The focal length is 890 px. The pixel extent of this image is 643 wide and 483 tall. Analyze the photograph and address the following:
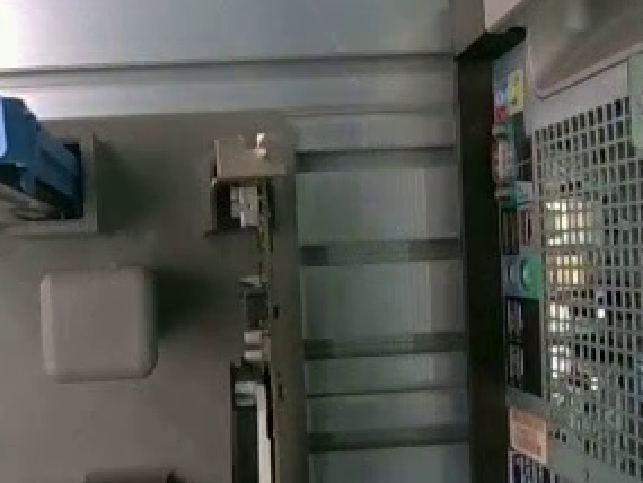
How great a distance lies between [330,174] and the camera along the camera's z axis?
381 millimetres

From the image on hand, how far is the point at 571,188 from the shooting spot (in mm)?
302

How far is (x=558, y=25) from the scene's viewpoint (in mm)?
313

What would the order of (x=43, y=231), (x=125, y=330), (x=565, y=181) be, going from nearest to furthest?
(x=125, y=330)
(x=565, y=181)
(x=43, y=231)

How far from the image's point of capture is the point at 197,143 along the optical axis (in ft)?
1.219

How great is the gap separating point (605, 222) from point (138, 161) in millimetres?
186

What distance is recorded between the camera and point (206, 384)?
370mm

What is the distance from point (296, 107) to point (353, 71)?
1.11 inches

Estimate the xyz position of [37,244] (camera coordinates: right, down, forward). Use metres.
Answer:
(-0.117, 0.001, 0.357)

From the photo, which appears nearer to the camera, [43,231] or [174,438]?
[43,231]

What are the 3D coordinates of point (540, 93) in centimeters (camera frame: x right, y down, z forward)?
(7.6, -5.2, 32.5)

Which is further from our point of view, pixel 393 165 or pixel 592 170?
pixel 393 165

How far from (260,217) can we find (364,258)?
0.322 ft

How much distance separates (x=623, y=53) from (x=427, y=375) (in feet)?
0.562

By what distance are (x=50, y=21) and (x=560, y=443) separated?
0.856ft

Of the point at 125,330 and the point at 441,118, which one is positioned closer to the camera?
the point at 125,330

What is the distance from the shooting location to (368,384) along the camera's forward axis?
1.254ft

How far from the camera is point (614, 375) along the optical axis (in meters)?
0.278

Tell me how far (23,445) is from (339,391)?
0.135 m

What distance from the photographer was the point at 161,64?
373mm

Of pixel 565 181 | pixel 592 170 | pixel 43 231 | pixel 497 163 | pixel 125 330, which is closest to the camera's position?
pixel 125 330

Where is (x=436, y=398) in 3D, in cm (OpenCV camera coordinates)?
(4.9, 6.8, 38.5)

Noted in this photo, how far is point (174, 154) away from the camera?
0.370 m
